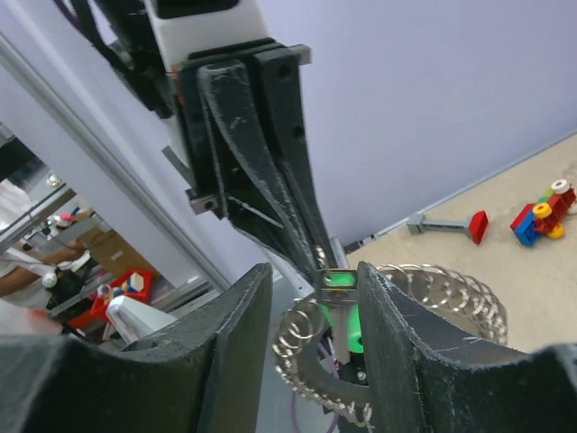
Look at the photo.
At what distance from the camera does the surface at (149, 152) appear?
0.849 m
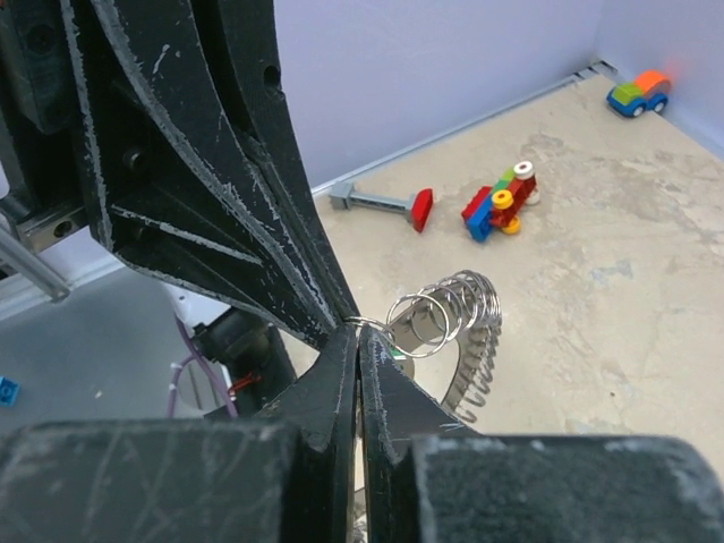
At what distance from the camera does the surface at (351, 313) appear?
0.155 m
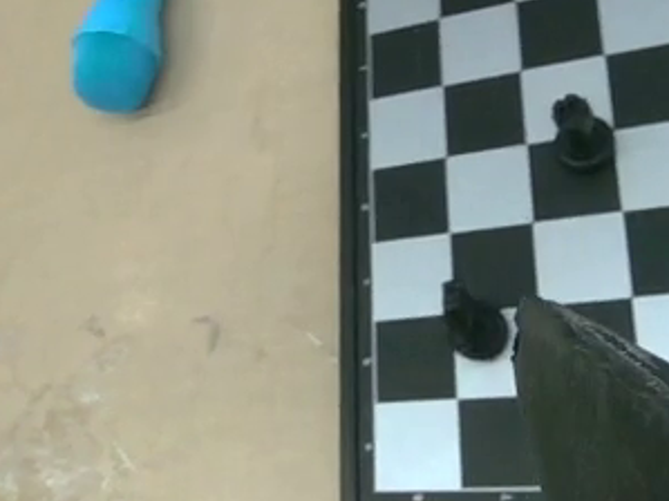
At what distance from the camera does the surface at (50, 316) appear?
0.522 m
